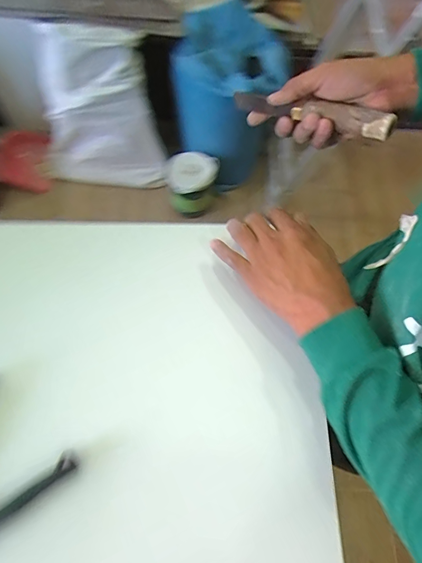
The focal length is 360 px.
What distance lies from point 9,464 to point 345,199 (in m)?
1.65

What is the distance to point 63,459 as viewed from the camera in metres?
0.36

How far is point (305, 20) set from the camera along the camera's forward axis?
1.40 meters

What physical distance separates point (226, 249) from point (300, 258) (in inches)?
3.47

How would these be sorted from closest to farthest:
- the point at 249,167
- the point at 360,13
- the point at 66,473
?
the point at 66,473 → the point at 360,13 → the point at 249,167

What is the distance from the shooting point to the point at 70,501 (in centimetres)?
41.3

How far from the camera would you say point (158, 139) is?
1553 mm

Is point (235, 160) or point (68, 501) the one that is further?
point (235, 160)

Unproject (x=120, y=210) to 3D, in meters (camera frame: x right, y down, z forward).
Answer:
(-0.416, -0.324, 1.653)

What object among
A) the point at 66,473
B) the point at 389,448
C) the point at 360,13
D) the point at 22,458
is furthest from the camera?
the point at 360,13

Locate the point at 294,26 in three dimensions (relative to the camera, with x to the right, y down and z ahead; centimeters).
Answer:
(31.4, -96.3, 136.9)

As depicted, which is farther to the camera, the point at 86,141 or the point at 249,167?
the point at 249,167

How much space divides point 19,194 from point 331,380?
152.6cm

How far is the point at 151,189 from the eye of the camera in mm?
1614

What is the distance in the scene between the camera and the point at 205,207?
5.192 feet

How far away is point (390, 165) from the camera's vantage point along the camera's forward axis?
65.13 inches

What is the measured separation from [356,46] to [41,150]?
1403 millimetres

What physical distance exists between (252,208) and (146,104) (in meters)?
0.68

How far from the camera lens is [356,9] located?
1.15 metres

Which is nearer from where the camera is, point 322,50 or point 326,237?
point 322,50

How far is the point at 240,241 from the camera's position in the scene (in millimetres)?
400

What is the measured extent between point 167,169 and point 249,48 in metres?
0.55

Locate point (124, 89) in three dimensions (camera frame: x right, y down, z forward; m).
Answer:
(-0.298, -0.663, 1.251)
